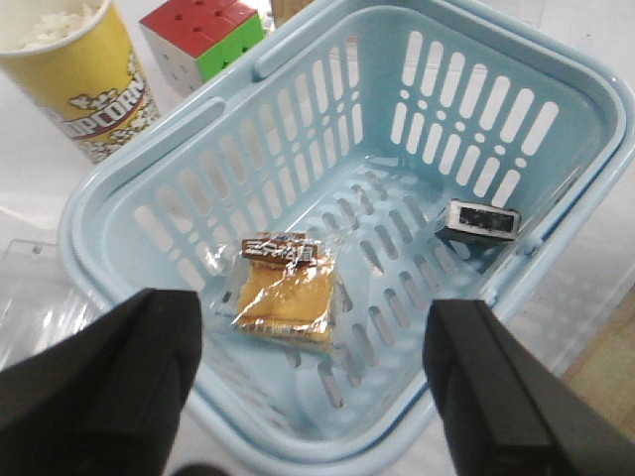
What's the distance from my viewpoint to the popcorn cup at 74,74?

The camera is 39.3 centimetres from the popcorn cup at 74,74.

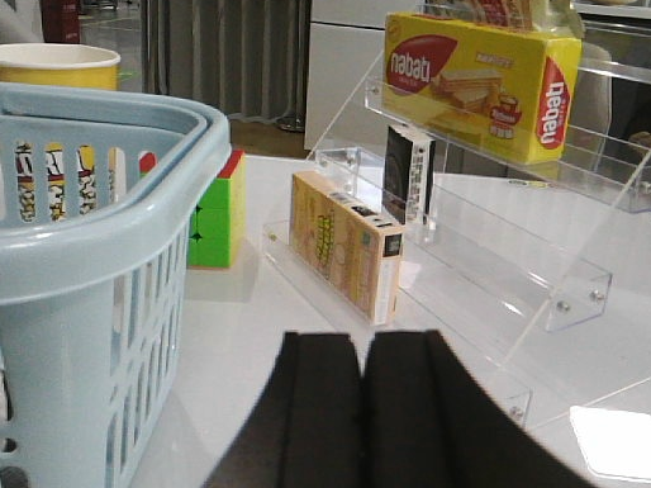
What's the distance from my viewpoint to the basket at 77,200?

The camera is 40.3 centimetres from the basket at 77,200.

